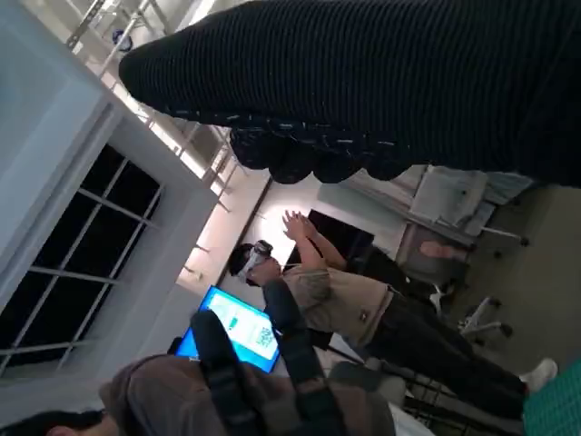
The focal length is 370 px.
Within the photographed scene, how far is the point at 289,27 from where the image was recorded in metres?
0.080

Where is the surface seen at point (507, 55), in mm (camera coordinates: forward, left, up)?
(64, -38, 28)

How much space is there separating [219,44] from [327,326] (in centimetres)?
126.8

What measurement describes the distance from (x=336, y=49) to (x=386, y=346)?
131.2cm

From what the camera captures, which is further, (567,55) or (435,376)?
(435,376)

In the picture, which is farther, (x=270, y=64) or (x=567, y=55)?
(x=270, y=64)

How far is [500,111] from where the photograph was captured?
67 mm

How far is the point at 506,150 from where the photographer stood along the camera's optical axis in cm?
7.0

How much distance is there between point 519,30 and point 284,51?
4.5 centimetres

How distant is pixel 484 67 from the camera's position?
0.066 m

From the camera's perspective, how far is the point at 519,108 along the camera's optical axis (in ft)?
0.215

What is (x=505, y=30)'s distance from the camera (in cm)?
6.4

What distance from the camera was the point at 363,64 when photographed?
76 millimetres

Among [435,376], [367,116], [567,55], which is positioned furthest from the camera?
[435,376]

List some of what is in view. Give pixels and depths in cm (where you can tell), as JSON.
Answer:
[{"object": "person", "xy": [363, 304], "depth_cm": 124.2}, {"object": "glowing screen", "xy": [231, 329]}]

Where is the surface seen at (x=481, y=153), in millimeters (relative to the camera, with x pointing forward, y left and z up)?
(72, -38, 13)

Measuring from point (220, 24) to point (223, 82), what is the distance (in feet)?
0.050

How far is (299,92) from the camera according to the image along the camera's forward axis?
82mm
